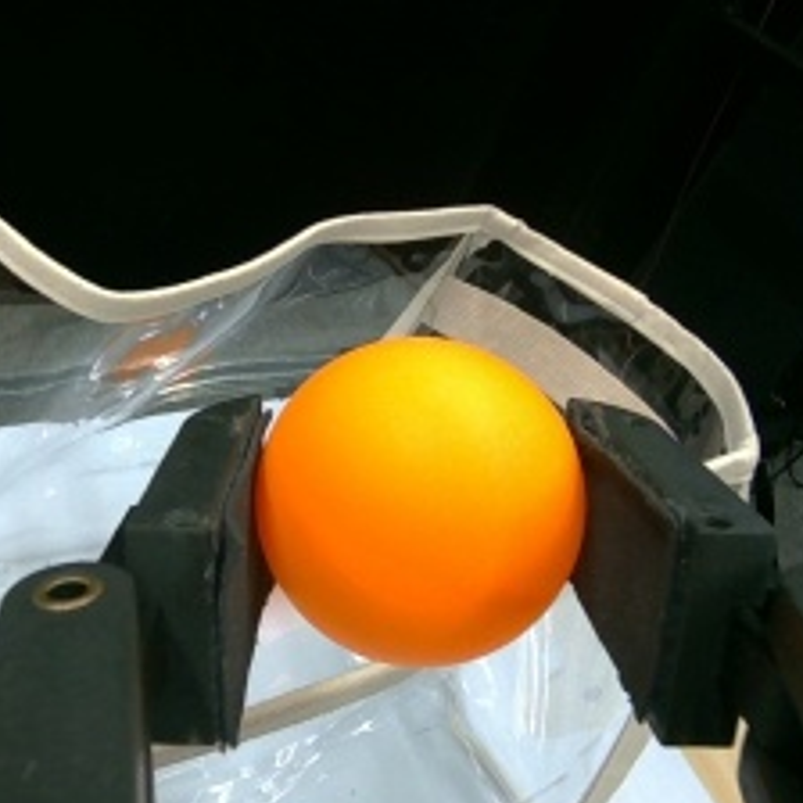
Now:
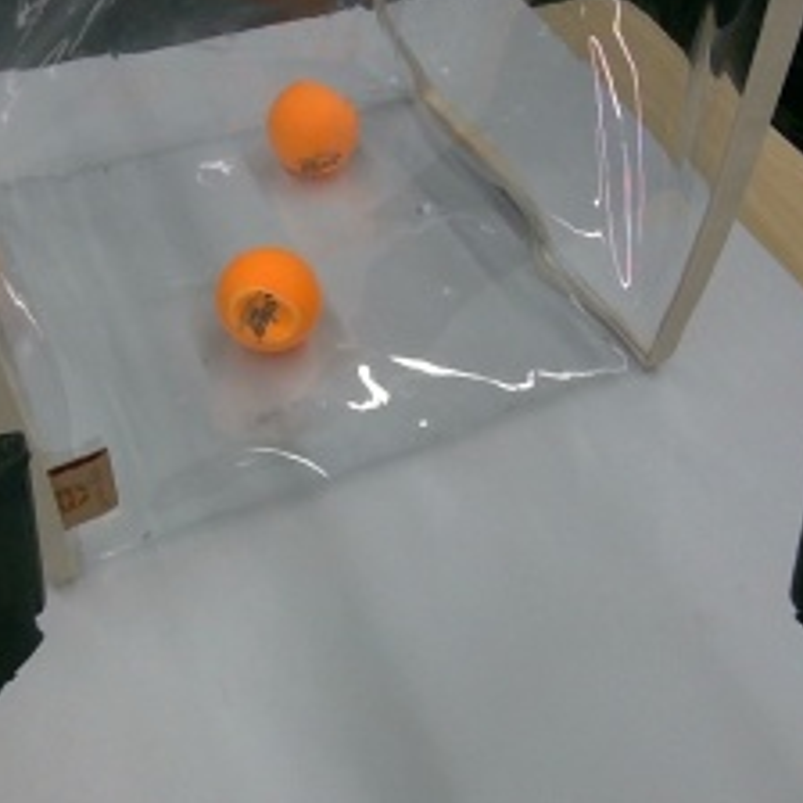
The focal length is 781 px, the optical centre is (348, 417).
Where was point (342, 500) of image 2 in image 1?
out of view
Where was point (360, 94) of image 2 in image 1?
hidden
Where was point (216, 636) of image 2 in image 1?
out of view
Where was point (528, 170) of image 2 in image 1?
hidden
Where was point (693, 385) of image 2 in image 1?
out of view
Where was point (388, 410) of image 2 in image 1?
out of view
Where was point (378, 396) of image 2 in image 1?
out of view
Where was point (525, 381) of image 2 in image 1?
out of view
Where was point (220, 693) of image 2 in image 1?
out of view
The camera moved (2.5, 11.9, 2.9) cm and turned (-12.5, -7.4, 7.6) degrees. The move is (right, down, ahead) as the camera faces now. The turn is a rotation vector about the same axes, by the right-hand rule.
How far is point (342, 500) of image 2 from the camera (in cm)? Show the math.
In image 1: out of view, so can't triangulate
Depth by eye ≈ 27.9 cm
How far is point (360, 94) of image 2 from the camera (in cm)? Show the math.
In image 1: hidden, so can't triangulate
Depth by eye ≈ 40.8 cm
